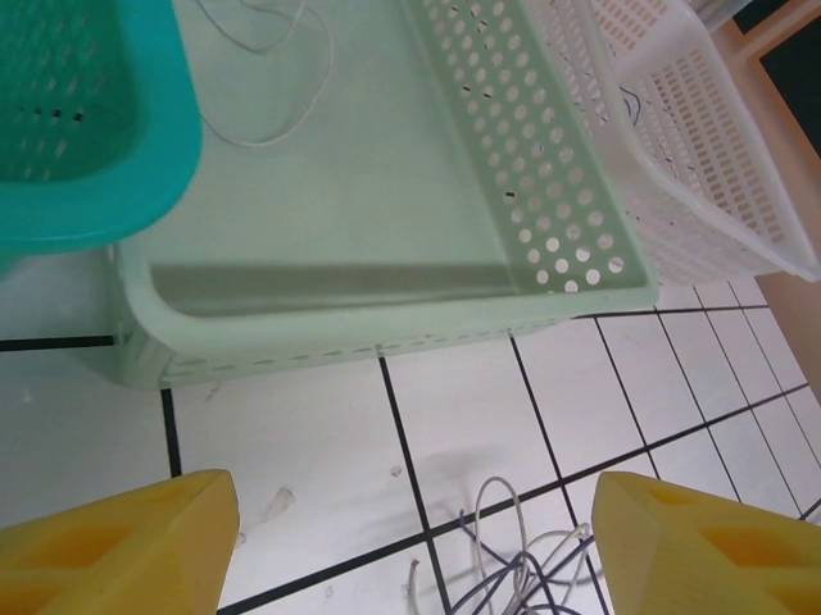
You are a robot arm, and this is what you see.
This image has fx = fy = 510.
Input: For alignment with the teal basket at (100, 133), what lateral step should the arm take? (in cm)
Output: To line the gripper up with the teal basket at (100, 133), it needs to move 7.7 cm to the left.
Input: Left or right of the claw is the light green basket at (438, 210)?
Output: With respect to the fingers, the light green basket at (438, 210) is located on the right.
Input: Report the distance the light green basket at (438, 210) lies ahead of the fingertips along the gripper's heading. (in cm)
Output: Along the tool axis, the light green basket at (438, 210) sits beyond the tool tip by 24.5 cm.
Input: Work out how far the teal basket at (100, 133) is from the camera's viewpoint. (in cm)
Output: The depth at the teal basket at (100, 133) is 12.3 cm.
